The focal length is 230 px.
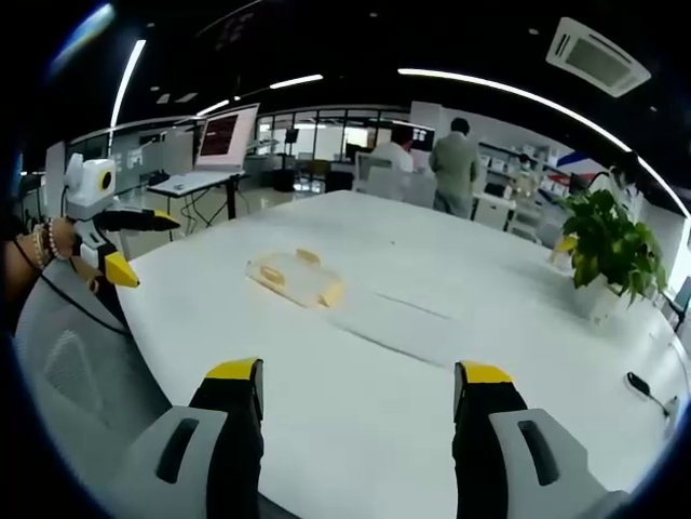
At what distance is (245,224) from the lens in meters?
0.647

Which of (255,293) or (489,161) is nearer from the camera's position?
(255,293)

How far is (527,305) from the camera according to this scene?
410 millimetres

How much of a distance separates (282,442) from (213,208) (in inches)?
162.63

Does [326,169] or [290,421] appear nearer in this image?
[290,421]

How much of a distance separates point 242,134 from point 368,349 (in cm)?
76.9

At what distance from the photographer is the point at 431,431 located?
183 millimetres

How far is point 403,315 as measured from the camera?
1.174ft

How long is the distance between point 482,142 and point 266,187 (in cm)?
512.2

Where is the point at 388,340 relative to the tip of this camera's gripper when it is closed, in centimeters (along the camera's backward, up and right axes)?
(-17.9, -5.2, 3.7)

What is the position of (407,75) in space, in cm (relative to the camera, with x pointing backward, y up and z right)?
(-366.4, 413.3, 117.6)

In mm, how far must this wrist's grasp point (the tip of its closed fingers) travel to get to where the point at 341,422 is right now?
126

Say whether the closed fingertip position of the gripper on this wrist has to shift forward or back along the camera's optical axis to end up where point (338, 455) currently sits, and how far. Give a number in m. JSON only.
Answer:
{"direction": "forward", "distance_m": 0.029}

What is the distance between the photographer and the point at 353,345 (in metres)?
0.291

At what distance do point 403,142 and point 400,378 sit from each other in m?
2.380

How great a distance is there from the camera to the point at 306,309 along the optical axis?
0.344m

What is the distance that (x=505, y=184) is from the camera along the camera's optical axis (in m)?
4.106

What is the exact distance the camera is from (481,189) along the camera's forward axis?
2.872 m

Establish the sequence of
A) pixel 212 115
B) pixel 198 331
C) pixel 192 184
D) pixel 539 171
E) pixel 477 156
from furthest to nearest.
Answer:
1. pixel 539 171
2. pixel 477 156
3. pixel 212 115
4. pixel 192 184
5. pixel 198 331

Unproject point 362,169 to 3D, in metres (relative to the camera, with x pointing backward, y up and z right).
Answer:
(-2.277, 0.994, 0.087)

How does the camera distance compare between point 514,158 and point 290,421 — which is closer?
point 290,421

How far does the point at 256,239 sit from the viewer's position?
0.557 m

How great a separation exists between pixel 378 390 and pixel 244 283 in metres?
0.293

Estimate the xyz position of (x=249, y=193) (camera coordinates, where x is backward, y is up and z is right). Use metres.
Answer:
(-4.499, 1.546, -2.289)

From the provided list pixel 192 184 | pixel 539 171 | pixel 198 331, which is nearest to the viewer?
pixel 198 331

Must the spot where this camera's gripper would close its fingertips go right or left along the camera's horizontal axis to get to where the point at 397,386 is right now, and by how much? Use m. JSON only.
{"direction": "right", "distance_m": 0.040}

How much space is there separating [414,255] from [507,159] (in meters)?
5.461
